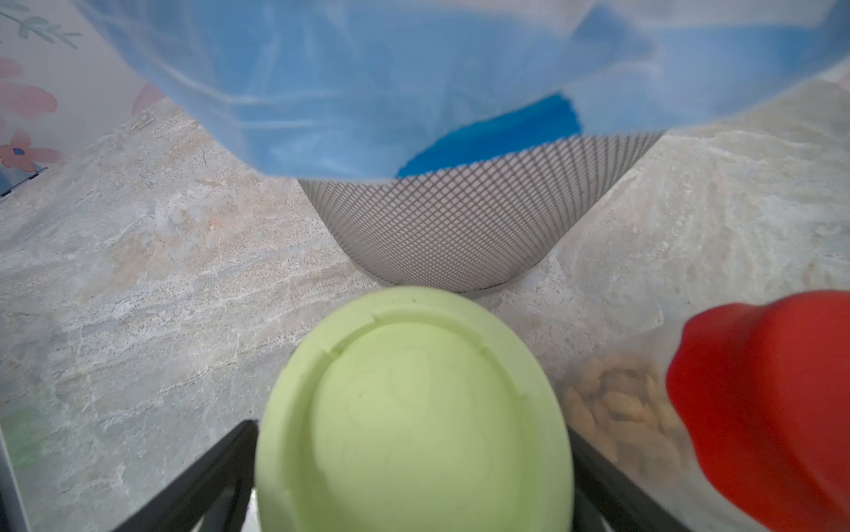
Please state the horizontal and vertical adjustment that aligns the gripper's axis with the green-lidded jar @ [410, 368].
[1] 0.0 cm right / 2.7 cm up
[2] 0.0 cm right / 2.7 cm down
[1] 0.0 cm right / 2.7 cm up
